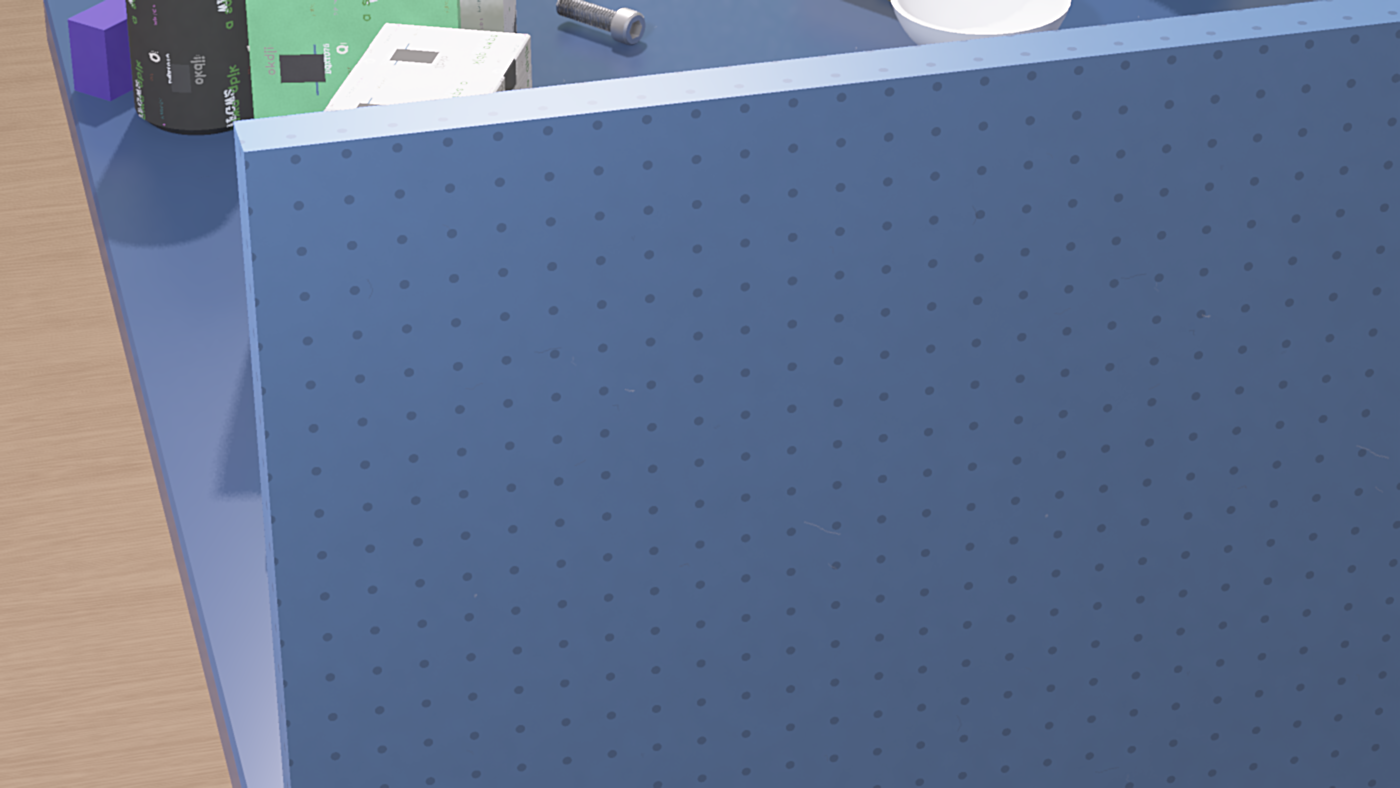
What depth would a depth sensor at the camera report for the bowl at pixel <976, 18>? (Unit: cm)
Approximately 205 cm
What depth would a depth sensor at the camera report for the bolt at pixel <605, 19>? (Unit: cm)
Approximately 204 cm
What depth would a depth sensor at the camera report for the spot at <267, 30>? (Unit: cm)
Approximately 172 cm
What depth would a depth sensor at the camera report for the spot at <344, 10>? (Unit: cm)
Approximately 171 cm
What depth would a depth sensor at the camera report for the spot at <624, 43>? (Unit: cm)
Approximately 203 cm
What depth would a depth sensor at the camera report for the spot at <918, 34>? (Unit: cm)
Approximately 199 cm
